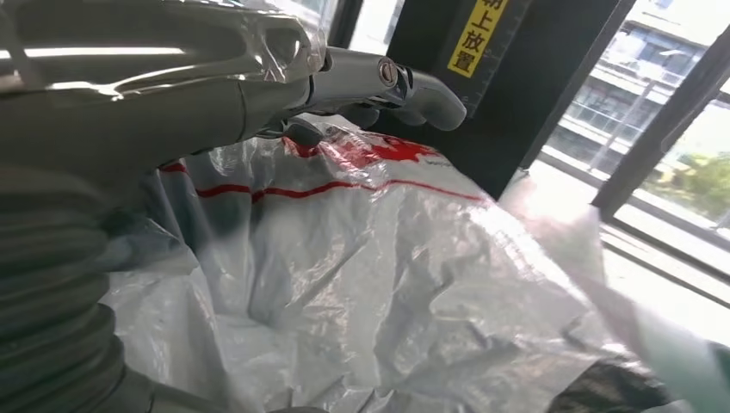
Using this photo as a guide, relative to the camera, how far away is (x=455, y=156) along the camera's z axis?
0.269 metres
